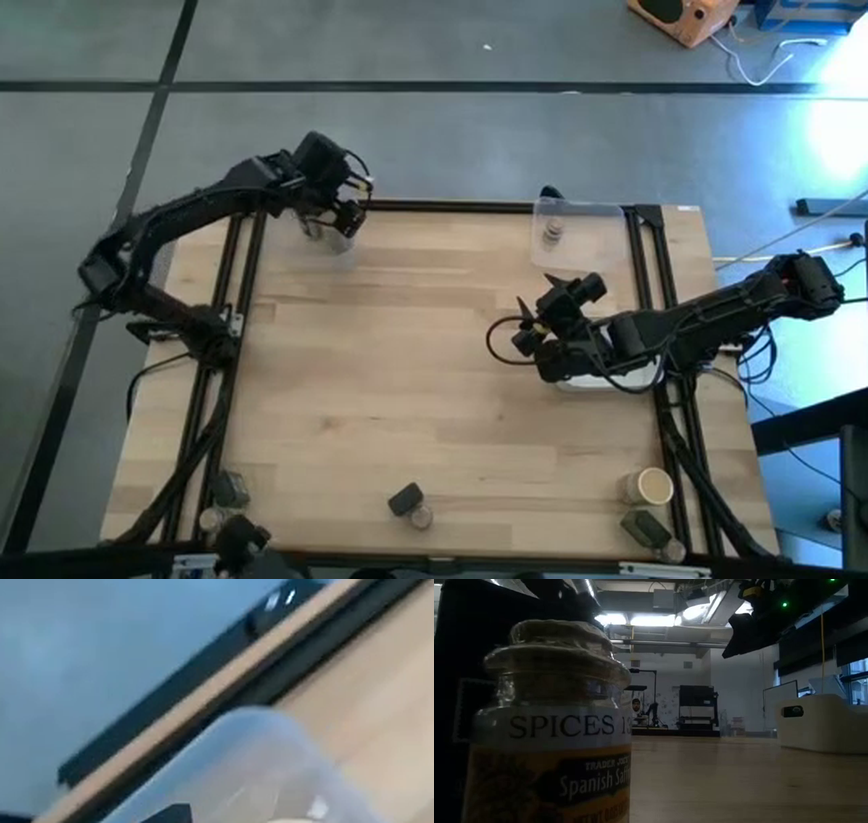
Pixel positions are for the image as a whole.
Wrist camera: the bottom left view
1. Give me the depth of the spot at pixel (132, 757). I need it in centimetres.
The distance between the lens and the spot at pixel (132, 757) is 28.6 centimetres.
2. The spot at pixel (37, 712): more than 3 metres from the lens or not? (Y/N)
N.
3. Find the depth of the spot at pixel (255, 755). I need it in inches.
The range from the camera to the spot at pixel (255, 755) is 11.2 inches.
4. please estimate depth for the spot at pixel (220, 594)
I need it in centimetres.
From the lens, the spot at pixel (220, 594) is about 131.0 centimetres away.
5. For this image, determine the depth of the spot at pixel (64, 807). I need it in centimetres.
Along the camera's viewing axis, the spot at pixel (64, 807) is 28.9 centimetres out.
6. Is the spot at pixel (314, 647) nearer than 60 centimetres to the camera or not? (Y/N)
Y.
